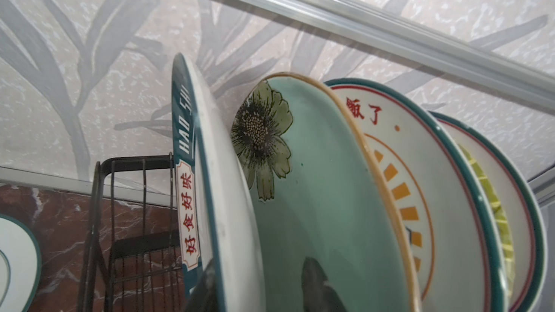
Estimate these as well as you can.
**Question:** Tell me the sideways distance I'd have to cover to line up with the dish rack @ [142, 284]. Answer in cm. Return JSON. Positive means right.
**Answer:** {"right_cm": -17.6}

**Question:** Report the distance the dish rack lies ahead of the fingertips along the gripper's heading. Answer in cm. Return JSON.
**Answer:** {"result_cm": 17.1}

